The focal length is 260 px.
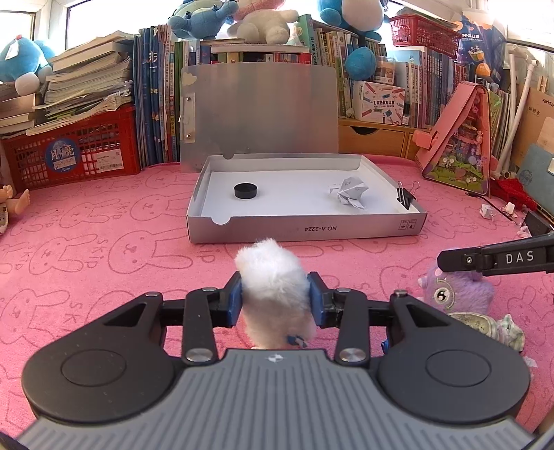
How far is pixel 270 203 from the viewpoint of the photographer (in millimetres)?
364

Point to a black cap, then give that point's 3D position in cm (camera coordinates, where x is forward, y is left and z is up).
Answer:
[246, 190], at (37.1, 4.5, 3.9)

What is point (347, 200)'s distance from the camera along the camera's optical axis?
0.359 metres

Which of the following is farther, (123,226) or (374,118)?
(374,118)

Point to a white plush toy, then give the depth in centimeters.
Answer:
[271, 277], 12.5 centimeters

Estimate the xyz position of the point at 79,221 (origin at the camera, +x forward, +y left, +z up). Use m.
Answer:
(0.307, 0.298, -0.005)

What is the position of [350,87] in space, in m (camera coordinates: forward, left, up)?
(0.554, -0.177, 0.315)

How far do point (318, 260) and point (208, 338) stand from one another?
8.24 inches

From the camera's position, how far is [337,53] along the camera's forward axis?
507 mm

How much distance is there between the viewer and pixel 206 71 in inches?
17.15

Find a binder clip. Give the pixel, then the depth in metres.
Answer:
(404, 196), 0.343 metres

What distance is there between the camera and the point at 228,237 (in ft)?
0.915

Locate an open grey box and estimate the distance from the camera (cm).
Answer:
[304, 226], 28.4 cm

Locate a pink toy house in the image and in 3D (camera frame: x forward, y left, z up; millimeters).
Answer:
(461, 138), at (442, -402, 173)

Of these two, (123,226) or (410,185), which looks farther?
(410,185)

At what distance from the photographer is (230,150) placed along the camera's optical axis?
1.592 feet

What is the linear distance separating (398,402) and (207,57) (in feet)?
1.830

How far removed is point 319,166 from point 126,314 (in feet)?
1.469

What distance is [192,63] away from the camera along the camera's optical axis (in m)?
0.430

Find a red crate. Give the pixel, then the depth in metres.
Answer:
(73, 153), 0.409 metres

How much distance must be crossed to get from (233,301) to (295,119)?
1.491 feet

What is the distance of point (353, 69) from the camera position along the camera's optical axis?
0.488m

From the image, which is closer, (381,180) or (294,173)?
(381,180)
